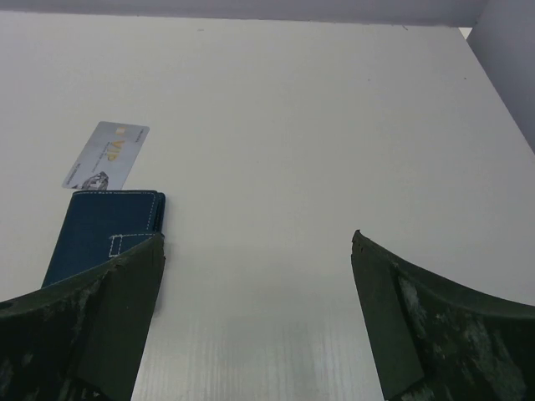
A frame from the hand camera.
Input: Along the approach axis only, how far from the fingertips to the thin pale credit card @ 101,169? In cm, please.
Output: About 14.1 centimeters along the axis.
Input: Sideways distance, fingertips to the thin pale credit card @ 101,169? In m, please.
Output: Just about 0.151 meters left.
